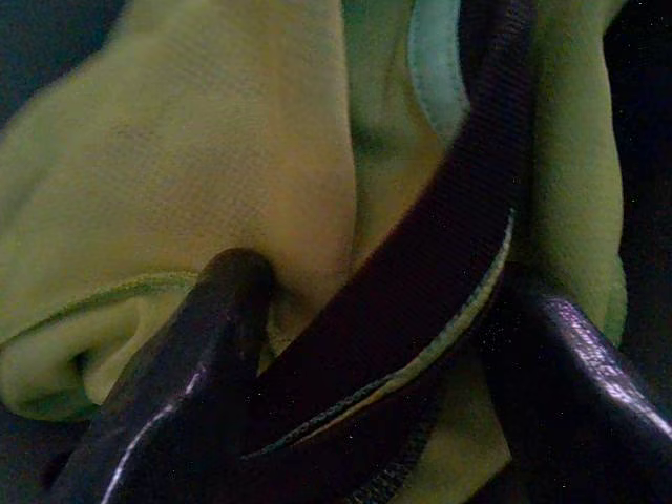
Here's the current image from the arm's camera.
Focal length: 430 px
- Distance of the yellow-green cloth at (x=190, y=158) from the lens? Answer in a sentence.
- The yellow-green cloth at (x=190, y=158) lies at roughly 9.0 cm from the camera.
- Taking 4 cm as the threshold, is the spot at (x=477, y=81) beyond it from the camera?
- Yes
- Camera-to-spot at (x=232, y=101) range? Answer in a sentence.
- The distance between the lens and the spot at (x=232, y=101) is 8.7 cm.
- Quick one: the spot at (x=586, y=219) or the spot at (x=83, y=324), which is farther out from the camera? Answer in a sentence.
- Depth comparison of the spot at (x=83, y=324) and the spot at (x=586, y=219): the farther is the spot at (x=83, y=324).
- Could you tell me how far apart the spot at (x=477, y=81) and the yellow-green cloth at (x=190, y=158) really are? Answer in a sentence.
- The yellow-green cloth at (x=190, y=158) lies at a distance from the spot at (x=477, y=81) of about 5.9 cm.
